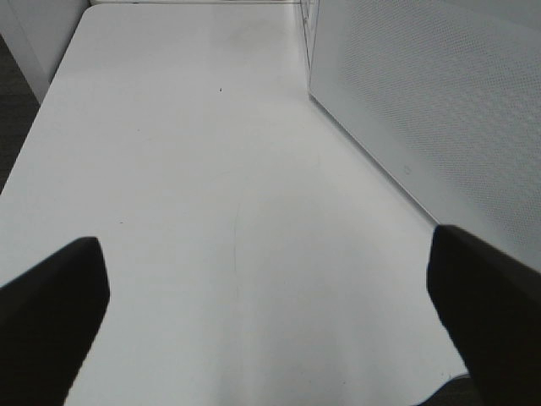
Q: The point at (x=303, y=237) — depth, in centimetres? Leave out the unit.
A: 42.7
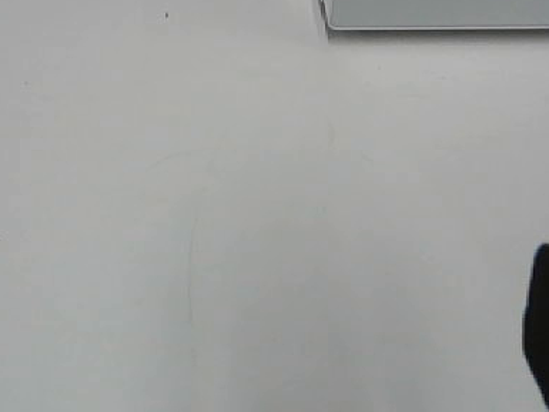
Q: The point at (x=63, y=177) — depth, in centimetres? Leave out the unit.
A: 46.4
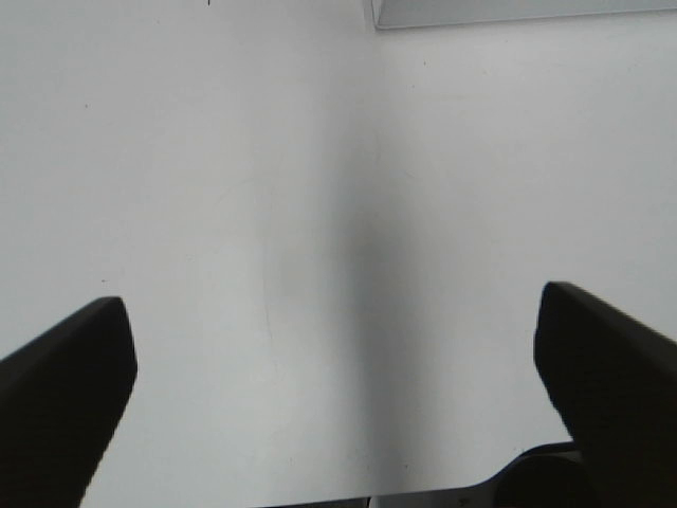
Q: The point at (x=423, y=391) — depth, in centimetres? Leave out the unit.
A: 39.9
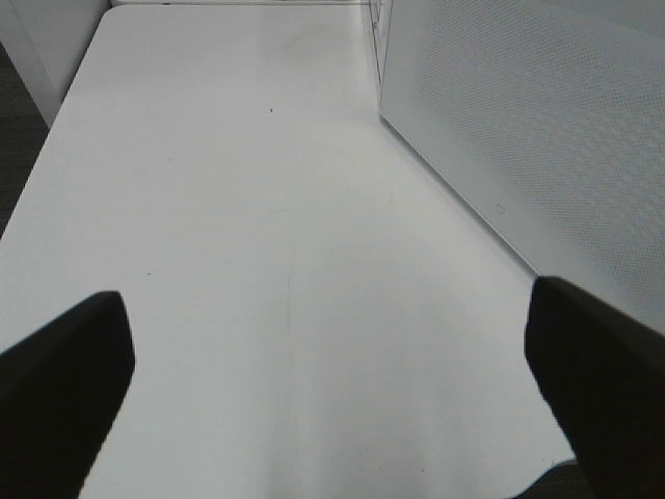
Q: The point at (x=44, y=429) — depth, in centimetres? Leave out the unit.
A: 8.8
